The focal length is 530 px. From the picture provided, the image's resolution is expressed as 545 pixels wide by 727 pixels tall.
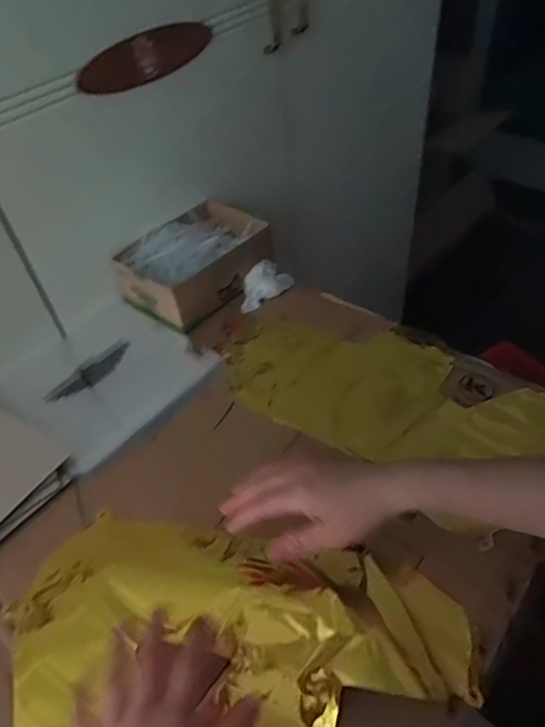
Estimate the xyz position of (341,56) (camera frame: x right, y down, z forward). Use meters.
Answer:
(0.133, -0.593, 1.026)

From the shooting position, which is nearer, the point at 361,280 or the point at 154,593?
the point at 154,593

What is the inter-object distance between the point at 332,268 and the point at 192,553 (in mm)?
1010

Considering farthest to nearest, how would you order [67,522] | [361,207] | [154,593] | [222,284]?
[361,207] → [222,284] → [67,522] → [154,593]

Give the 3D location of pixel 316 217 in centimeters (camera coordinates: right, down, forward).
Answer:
(10.6, -35.2, 127.9)

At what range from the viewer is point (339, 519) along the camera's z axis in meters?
0.41

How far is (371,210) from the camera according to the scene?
127.8cm

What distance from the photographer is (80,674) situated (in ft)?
1.39

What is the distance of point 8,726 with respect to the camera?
16.06 inches

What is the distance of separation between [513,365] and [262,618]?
2.583ft

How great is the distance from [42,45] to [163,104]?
9.95 inches

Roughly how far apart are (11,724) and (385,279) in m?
1.22

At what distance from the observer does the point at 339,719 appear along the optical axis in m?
0.39

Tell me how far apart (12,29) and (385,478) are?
22.68 inches

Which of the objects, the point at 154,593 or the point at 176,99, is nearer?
the point at 154,593

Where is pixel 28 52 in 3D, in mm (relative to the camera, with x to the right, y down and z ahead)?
(-257, -327, 559)

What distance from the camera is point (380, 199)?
125.4cm

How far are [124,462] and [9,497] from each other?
173mm

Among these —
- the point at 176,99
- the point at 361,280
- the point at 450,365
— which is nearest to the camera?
the point at 450,365

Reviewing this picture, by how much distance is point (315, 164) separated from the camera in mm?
1175

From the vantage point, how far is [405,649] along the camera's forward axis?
0.42 m

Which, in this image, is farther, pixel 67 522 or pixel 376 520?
pixel 67 522

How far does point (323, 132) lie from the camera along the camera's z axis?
1.13 m
